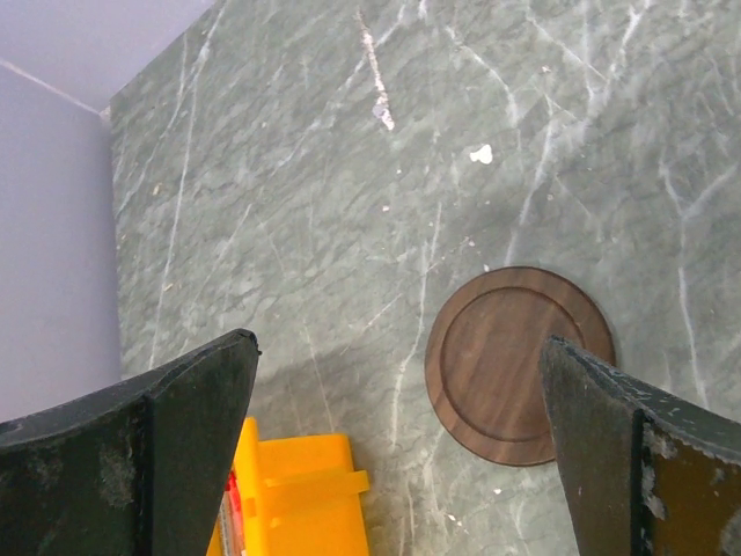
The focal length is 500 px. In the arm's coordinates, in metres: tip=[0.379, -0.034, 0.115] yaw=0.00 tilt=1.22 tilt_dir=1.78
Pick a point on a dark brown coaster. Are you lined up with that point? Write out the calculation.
Dark brown coaster: pixel (520, 304)
Going straight down, the gripper lands at: (505, 371)
Offset right in the picture: about 0.010 m
Offset up in the picture: about 0.030 m
Picture right, in the arm's axes = (cos(yaw), sin(yaw)) = (cos(0.00), sin(0.00)) = (1.000, 0.000)
Picture up, in the arm's axes = (-sin(yaw), cos(yaw)) = (0.000, 1.000)
Move = offset right * picture right + offset up * picture up = 0.010 * (1.000, 0.000) + 0.030 * (0.000, 1.000) = (0.010, 0.030) m
New position = tip + move = (0.379, -0.034) + (0.010, 0.030) = (0.389, -0.004) m
Distance to move = sqrt(0.010^2 + 0.030^2) = 0.032 m
Lined up (within 0.02 m)? 0.032 >= 0.02, so no
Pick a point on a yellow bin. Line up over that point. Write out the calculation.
Yellow bin: pixel (302, 485)
Going straight down, the gripper lands at: (505, 371)
Offset right in the picture: about -0.076 m
Offset up in the picture: about -0.050 m
Picture right, in the arm's axes = (cos(yaw), sin(yaw)) = (cos(0.00), sin(0.00)) = (1.000, 0.000)
Picture up, in the arm's axes = (-sin(yaw), cos(yaw)) = (0.000, 1.000)
Move = offset right * picture right + offset up * picture up = -0.076 * (1.000, 0.000) + (-0.050) * (0.000, 1.000) = (-0.076, -0.050) m
New position = tip + move = (0.379, -0.034) + (-0.076, -0.050) = (0.303, -0.084) m
Distance to move = sqrt((-0.076)^2 + (-0.050)^2) = 0.091 m
Lined up before the move (within 0.02 m)? 0.091 >= 0.02, so no
